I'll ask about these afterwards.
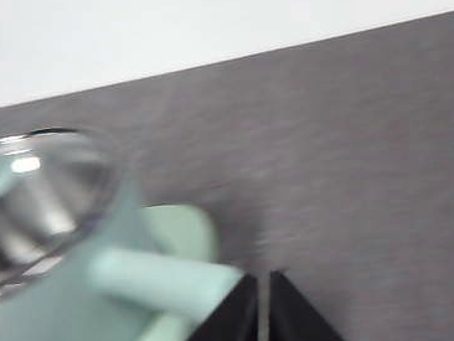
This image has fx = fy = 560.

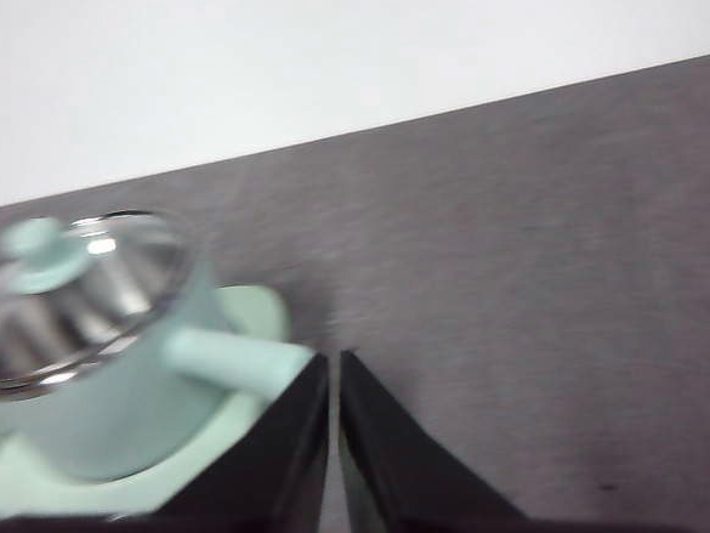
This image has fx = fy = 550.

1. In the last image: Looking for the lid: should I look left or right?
left
